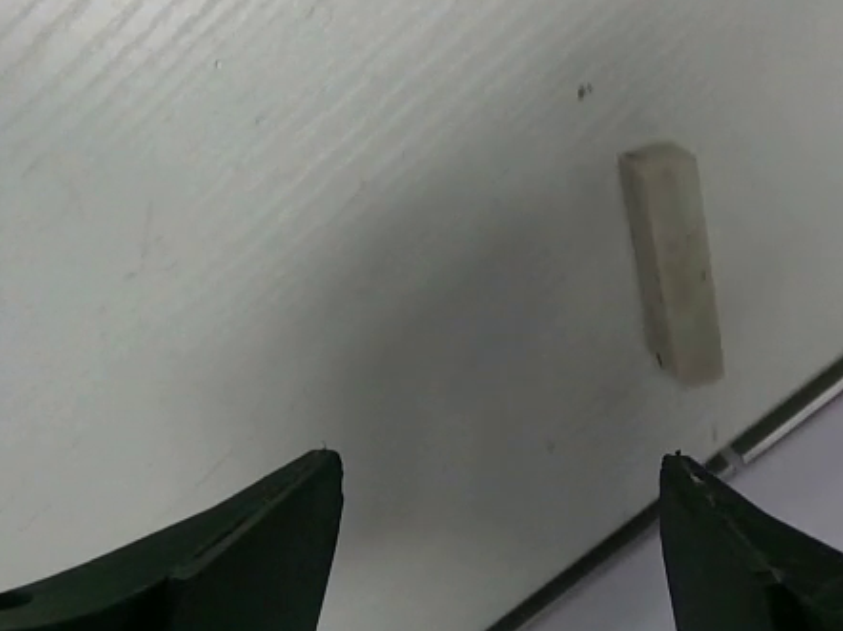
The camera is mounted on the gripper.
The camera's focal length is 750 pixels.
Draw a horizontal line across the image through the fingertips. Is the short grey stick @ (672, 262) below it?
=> No.
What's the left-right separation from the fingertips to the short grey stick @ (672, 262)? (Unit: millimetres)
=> It's 37 mm right.
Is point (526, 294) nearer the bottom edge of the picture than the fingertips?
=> No.
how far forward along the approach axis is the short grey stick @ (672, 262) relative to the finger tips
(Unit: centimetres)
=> It's 4.3 cm.
